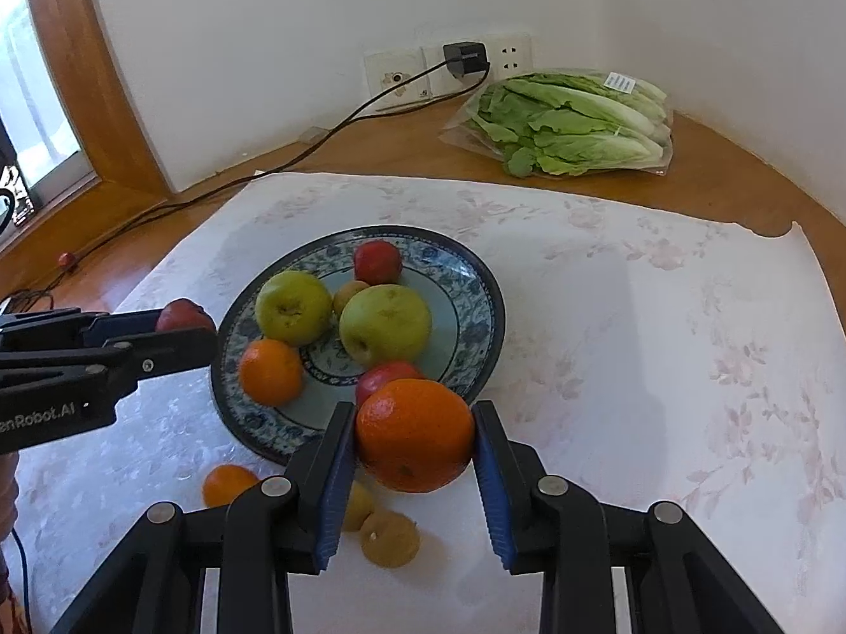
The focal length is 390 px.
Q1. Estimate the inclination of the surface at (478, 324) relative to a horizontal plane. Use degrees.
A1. 30°

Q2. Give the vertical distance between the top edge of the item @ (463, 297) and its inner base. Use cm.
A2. 1.5 cm

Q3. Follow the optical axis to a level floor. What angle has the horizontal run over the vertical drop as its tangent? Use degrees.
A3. 43°

